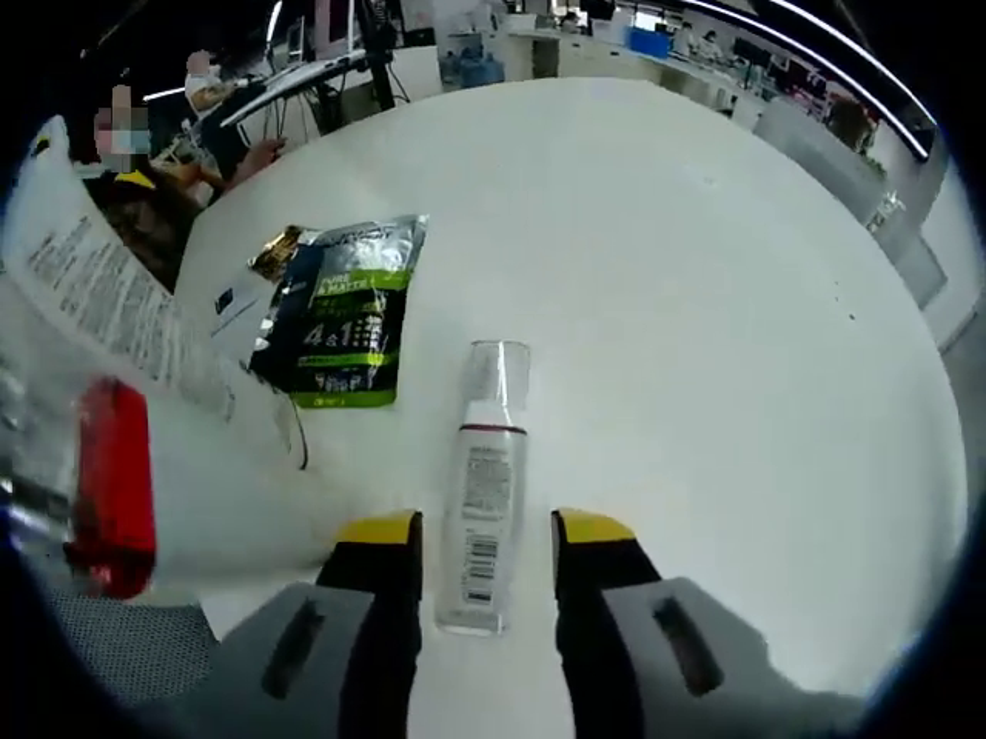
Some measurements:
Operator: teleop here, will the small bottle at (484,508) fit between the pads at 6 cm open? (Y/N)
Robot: Y.
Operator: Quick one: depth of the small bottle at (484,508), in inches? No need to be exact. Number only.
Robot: 4
